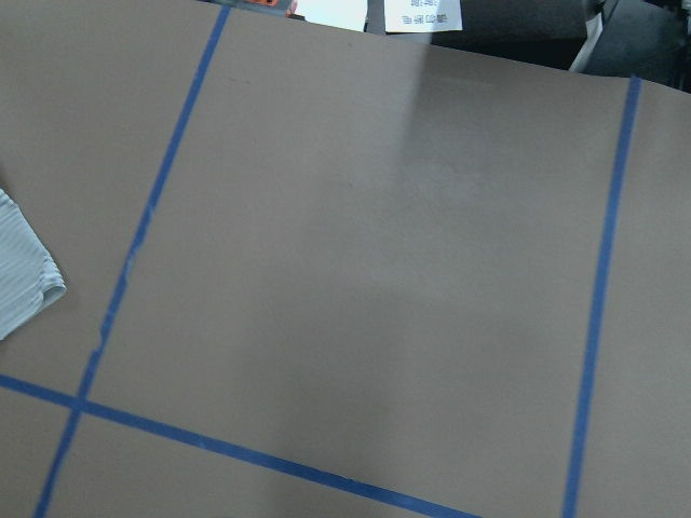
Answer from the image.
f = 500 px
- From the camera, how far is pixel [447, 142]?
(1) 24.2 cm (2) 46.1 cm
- 2
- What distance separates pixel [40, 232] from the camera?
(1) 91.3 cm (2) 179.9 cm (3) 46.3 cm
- 3
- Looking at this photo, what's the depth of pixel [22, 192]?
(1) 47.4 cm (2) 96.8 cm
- 1
